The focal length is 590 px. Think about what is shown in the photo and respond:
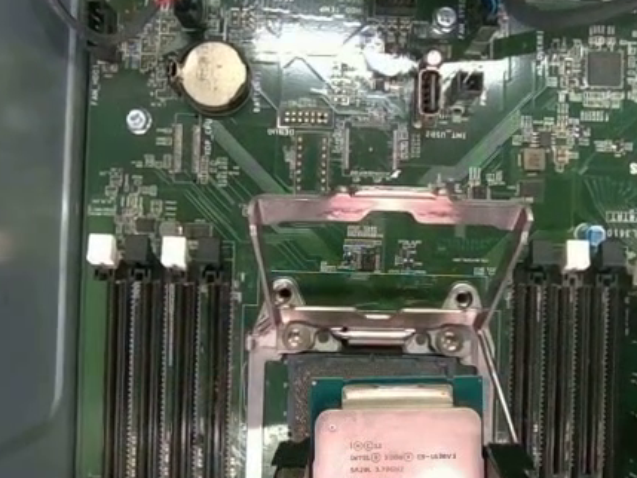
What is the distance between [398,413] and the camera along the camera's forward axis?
145 mm

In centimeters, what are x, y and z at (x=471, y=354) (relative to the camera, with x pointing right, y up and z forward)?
(4.7, -3.6, 17.9)

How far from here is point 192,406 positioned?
184 mm

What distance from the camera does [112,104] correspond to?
7.45 inches

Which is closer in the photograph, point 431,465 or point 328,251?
point 431,465

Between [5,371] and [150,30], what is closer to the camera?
[5,371]

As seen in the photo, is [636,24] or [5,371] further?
[636,24]

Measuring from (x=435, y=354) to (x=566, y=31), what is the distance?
0.111 metres

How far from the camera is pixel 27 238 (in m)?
0.164

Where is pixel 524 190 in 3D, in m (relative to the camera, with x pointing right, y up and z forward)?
(0.066, 0.015, 0.182)

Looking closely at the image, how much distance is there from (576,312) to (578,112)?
64 millimetres

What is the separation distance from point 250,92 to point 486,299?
0.099m

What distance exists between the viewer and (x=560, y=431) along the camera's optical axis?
6.98 inches

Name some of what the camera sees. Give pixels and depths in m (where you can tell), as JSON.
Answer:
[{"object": "load plate", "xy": [391, 211]}, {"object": "motherboard", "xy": [382, 128], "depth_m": 0.185}]

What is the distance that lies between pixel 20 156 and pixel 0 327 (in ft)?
0.146

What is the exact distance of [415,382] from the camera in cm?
15.1

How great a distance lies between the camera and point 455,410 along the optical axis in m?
0.145

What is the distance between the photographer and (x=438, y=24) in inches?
7.22
